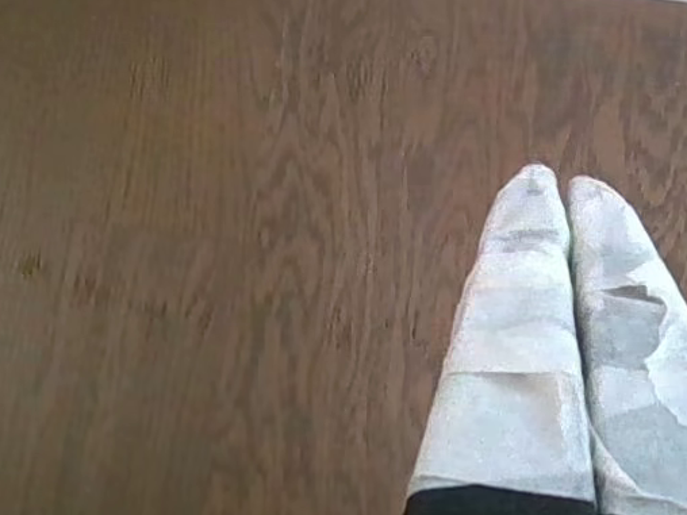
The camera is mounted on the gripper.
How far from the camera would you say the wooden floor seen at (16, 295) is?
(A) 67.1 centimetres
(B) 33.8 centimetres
(A)

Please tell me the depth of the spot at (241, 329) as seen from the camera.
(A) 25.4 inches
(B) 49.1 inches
(A)

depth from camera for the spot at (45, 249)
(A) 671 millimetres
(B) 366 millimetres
(A)

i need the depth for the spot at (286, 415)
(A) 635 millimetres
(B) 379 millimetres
(A)

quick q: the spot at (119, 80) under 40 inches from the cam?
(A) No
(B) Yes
(B)

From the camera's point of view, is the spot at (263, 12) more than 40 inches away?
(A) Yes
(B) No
(B)

